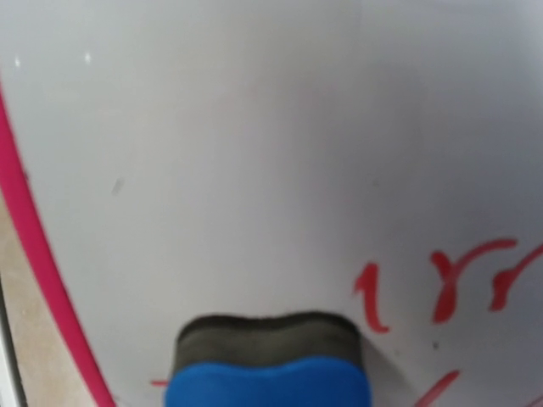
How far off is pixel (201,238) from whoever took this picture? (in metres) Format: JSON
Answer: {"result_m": 0.08}
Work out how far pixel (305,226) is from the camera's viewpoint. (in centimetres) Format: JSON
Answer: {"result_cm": 8}
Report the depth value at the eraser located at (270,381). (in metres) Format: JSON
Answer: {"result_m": 0.07}
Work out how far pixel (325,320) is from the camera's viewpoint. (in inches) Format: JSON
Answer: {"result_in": 3}
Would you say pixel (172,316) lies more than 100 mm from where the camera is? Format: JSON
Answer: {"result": false}
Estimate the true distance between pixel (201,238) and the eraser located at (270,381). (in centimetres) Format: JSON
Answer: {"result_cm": 3}
